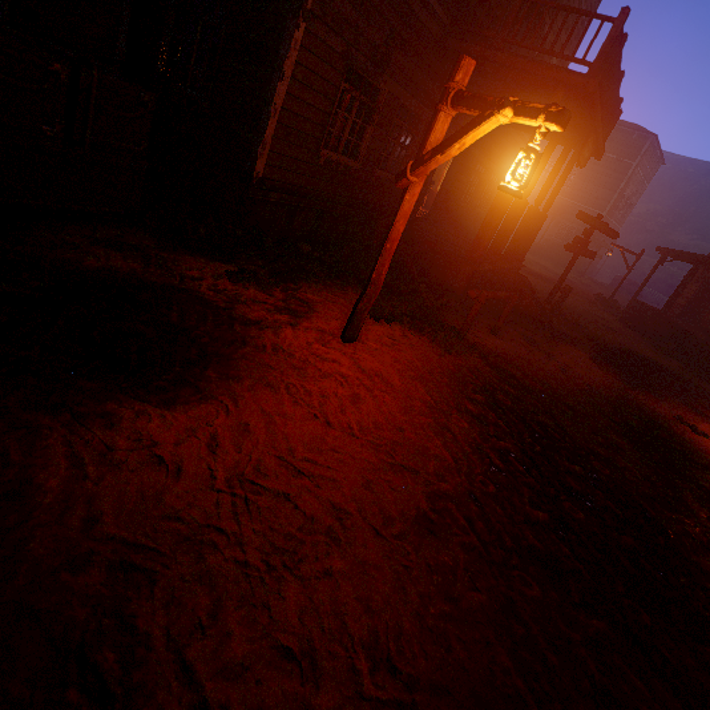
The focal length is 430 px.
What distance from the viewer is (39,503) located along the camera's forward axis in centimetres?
229

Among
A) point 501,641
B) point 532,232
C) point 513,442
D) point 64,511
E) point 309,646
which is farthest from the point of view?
point 532,232

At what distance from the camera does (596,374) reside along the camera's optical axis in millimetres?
9111

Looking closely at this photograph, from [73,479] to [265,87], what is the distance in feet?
19.7

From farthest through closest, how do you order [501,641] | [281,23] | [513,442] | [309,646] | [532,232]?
[532,232], [281,23], [513,442], [501,641], [309,646]

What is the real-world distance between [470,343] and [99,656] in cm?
666

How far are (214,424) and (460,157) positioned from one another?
11.9 metres

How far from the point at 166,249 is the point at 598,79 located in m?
7.91

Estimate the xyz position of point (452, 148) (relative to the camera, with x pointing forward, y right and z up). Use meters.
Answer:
(4.03, 0.95, 2.00)

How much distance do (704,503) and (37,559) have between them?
703cm

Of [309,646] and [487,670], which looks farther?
[487,670]

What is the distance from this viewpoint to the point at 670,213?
184 ft

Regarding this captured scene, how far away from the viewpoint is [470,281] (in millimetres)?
9404

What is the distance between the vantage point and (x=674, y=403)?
9551 mm

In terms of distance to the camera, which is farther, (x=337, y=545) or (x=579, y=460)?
(x=579, y=460)

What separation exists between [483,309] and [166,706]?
981 cm

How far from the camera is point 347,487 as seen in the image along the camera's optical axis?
3259 millimetres

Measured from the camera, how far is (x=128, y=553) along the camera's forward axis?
2.26 meters

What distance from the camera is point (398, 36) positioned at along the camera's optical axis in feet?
24.6

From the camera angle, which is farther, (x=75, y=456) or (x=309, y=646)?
(x=75, y=456)

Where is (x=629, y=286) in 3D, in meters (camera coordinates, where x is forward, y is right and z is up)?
(38.68, 25.57, 6.39)

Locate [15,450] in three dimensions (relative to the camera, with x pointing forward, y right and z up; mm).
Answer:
(2506, -1937, -540)

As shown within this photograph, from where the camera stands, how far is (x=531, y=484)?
429 cm
